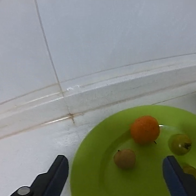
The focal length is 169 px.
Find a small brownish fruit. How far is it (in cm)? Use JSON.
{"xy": [124, 159], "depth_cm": 19.7}
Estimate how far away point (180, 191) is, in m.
0.08
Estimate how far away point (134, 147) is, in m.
0.23
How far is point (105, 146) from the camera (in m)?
0.23
